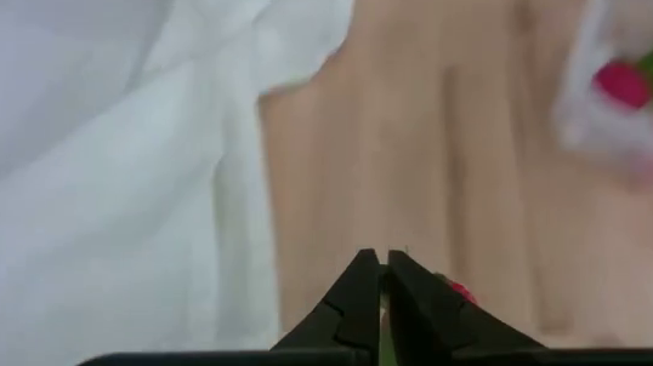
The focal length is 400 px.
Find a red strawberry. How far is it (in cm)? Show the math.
Position in the image: (620, 80)
Edges: (605, 65), (645, 104)
Apparent size = √((645 - 605)² + (104 - 65)²) = 56 px
Real size ≈ 3.1 cm
Distance = focal length · real size / apparent size = 400 · 3.1 / 56 = 22.1 cm
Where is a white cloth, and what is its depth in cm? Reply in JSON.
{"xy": [121, 69], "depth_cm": 21.9}
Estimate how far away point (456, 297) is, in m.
0.077
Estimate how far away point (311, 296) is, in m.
0.192
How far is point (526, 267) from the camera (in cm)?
20.5
